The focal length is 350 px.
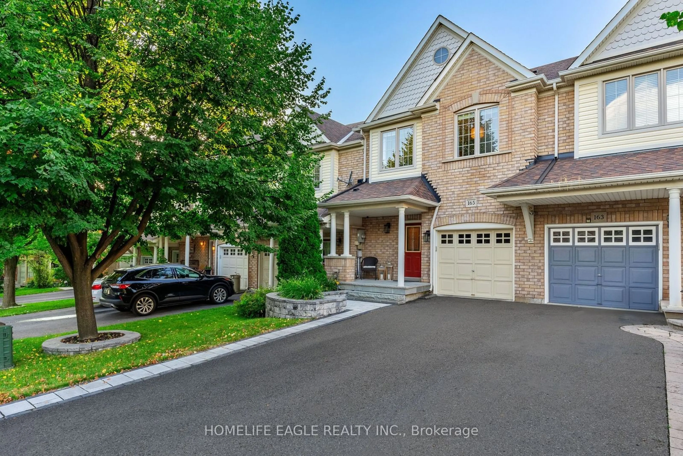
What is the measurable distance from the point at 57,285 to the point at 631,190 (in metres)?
29.0

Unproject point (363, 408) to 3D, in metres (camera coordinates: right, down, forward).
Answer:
(0.24, 1.94, 3.79)

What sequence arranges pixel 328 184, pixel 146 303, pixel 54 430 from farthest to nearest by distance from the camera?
pixel 328 184 → pixel 146 303 → pixel 54 430

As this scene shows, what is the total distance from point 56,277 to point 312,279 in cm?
2166

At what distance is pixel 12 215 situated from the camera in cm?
503

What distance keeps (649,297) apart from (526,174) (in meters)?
4.20

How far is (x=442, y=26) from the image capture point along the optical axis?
13.2 metres

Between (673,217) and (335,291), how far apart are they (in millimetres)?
8185

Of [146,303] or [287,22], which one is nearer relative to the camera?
[287,22]

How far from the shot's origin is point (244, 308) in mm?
9820

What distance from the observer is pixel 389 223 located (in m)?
13.6

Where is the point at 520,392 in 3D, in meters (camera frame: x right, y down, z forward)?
(2.09, 1.92, 4.11)

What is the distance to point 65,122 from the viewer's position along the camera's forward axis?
488cm

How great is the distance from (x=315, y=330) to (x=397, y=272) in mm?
6270

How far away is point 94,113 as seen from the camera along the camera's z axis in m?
5.27

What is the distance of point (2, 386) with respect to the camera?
4586 mm

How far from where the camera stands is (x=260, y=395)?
420 centimetres

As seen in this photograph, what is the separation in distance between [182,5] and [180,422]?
6.33m

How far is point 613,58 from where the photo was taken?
948cm

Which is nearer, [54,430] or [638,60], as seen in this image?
[54,430]

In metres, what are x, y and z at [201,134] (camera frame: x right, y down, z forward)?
(-2.74, -1.82, 6.88)

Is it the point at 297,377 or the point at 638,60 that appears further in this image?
the point at 638,60

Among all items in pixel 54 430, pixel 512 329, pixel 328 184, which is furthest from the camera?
pixel 328 184
